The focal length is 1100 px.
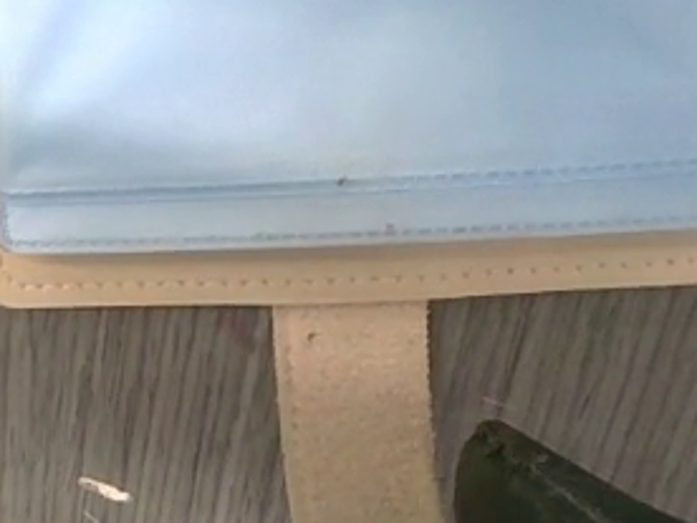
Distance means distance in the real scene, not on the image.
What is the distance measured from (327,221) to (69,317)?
0.142 ft

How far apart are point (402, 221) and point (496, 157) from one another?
13 mm

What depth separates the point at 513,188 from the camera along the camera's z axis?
13.8 cm

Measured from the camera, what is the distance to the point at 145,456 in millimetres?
165

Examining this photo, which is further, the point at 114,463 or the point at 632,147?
the point at 114,463

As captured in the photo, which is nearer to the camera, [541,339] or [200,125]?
[200,125]

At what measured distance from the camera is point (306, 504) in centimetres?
14.6

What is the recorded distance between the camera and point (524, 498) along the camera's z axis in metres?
0.124

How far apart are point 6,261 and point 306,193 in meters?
0.044

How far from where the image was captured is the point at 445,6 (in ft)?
0.435

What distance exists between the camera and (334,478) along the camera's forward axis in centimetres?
14.8

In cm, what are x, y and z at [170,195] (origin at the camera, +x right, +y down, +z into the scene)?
(-2.3, -0.8, 13.8)

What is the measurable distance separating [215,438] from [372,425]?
0.027 m

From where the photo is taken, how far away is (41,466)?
165 millimetres

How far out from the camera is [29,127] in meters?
0.136

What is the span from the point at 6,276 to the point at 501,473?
71mm

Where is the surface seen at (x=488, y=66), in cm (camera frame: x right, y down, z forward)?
(1.6, -2.3, 13.5)

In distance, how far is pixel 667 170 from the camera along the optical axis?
13.7 centimetres

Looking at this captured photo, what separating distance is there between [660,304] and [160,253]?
0.224 ft

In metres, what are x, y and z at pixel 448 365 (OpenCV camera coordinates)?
(0.014, 0.015, 0.159)
